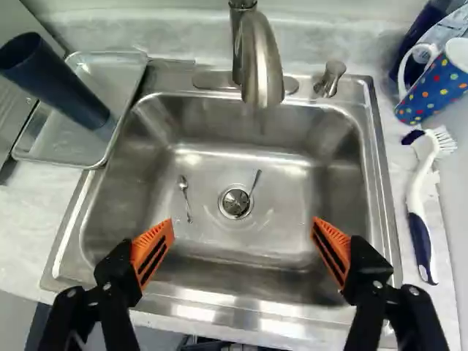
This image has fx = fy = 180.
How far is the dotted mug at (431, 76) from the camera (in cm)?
30.9
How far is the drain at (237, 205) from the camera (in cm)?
55.6
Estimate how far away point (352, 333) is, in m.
0.081
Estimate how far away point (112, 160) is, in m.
0.377
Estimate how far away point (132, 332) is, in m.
0.082
